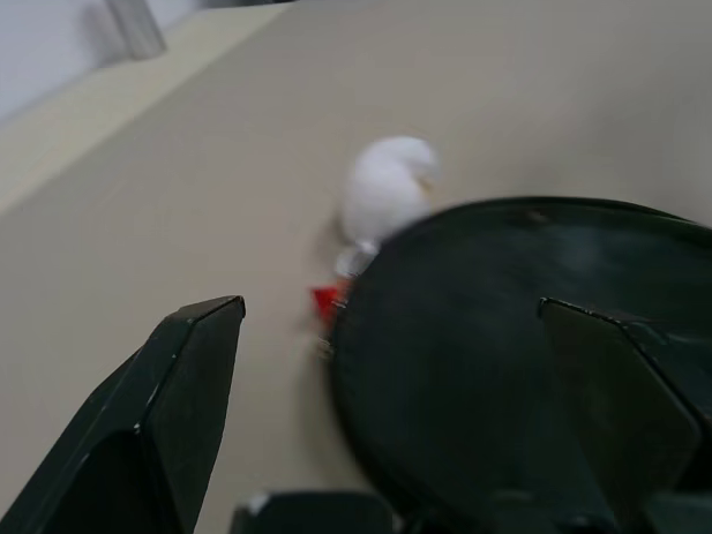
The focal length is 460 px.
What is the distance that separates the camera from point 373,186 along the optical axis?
22.8cm

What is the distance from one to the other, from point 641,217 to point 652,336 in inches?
6.06

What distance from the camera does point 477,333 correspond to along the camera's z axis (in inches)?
6.95

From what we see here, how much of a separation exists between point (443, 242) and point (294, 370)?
0.292 ft

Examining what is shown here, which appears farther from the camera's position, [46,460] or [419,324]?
[419,324]

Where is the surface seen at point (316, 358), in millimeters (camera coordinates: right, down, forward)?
(-16, 38, 189)

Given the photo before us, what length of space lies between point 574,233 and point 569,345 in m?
0.13

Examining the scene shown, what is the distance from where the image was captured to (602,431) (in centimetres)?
7.7

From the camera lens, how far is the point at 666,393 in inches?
2.48

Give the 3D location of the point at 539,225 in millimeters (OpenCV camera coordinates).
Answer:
(86, -19, 212)

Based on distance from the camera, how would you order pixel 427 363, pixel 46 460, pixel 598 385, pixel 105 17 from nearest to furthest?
1. pixel 46 460
2. pixel 598 385
3. pixel 427 363
4. pixel 105 17

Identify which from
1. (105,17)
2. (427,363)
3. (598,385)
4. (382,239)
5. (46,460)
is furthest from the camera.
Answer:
(105,17)

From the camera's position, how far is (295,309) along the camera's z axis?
0.21 meters

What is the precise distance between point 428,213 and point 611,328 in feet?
0.58

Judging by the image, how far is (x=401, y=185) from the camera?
22.9cm

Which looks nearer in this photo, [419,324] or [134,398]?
[134,398]

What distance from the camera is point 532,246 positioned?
0.20 meters

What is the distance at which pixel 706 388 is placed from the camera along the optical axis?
2.46 inches

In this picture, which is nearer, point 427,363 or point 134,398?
point 134,398

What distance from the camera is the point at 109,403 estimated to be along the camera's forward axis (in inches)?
2.41

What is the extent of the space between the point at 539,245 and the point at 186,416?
0.578 ft

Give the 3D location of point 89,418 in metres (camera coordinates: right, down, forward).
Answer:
(-0.035, 0.020, 0.059)
